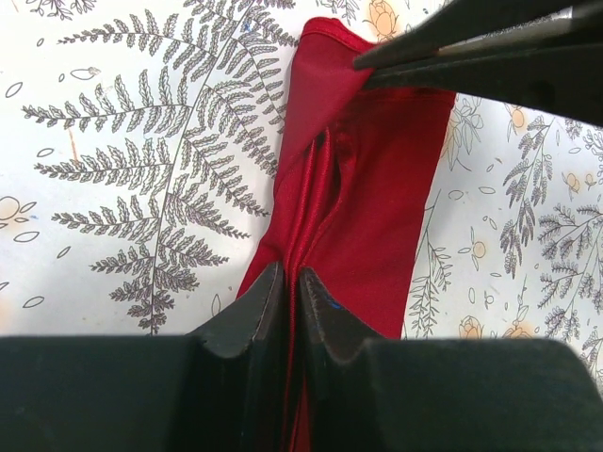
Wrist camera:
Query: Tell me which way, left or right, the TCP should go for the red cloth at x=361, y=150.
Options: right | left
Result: right
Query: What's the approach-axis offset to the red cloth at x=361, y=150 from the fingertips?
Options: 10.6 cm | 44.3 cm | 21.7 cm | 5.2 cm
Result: 5.2 cm
